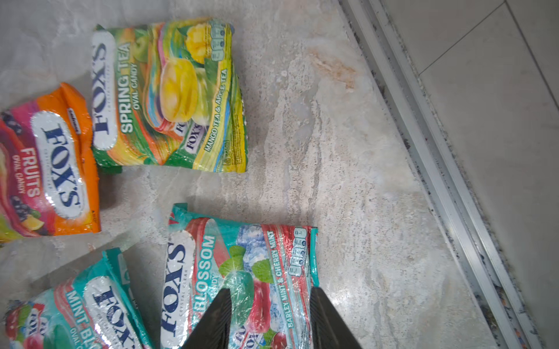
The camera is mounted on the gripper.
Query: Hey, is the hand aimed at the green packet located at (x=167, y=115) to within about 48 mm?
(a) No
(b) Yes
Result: a
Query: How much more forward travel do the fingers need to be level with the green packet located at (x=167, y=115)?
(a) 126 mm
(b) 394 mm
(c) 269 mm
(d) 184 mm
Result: a
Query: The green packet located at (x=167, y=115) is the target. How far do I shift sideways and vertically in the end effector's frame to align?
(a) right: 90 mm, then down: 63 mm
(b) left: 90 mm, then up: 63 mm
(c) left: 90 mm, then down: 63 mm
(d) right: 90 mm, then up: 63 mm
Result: b
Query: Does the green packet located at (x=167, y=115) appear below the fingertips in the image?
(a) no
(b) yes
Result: a
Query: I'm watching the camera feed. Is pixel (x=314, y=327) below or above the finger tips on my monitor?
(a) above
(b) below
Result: b
